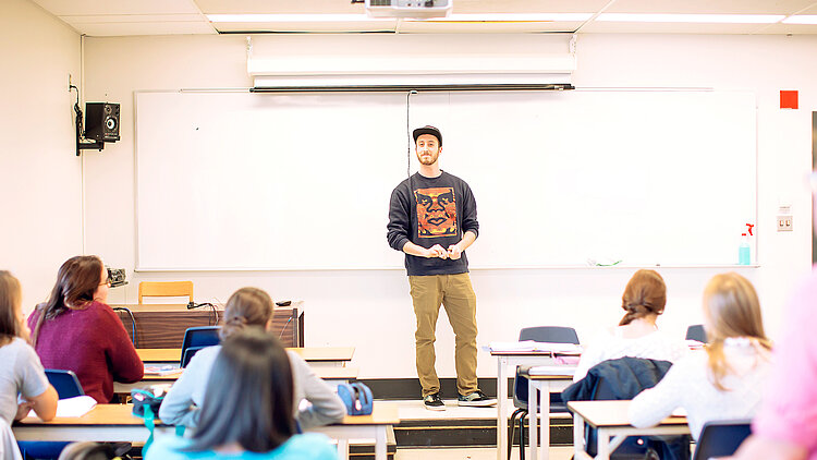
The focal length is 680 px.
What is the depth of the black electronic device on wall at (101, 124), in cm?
531.6
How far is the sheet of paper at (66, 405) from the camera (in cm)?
256.2
